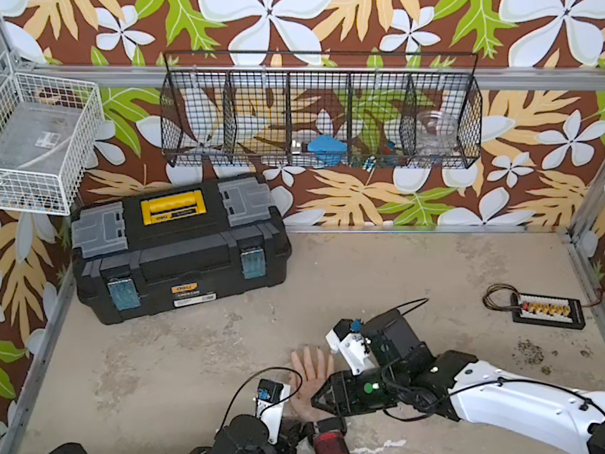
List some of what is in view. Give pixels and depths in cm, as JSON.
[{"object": "black toolbox", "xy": [158, 247], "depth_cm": 96.6}, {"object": "small black electronic board", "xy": [537, 309], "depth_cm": 106.7}]
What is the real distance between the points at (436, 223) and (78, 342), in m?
0.853
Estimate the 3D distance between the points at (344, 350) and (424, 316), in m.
0.330
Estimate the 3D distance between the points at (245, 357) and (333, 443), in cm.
26.7
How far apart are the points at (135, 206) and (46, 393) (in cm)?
39.5
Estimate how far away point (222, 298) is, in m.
1.096
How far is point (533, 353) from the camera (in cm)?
102.6
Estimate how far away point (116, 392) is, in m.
0.969
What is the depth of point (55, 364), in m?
1.012
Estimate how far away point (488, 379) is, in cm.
60.3
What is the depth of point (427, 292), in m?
1.119
